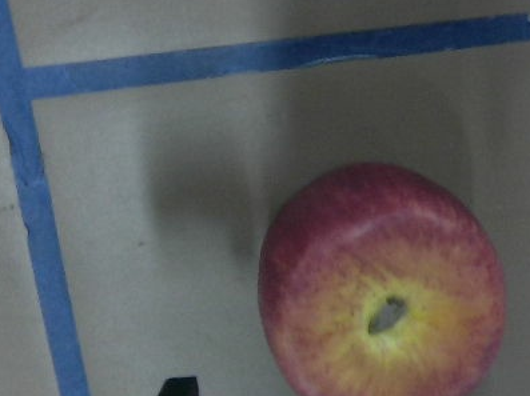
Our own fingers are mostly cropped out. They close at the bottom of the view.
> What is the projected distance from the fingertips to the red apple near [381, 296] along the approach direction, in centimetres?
About 1.1 centimetres
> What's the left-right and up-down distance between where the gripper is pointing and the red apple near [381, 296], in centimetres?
Left 0.0 centimetres, then up 2.1 centimetres
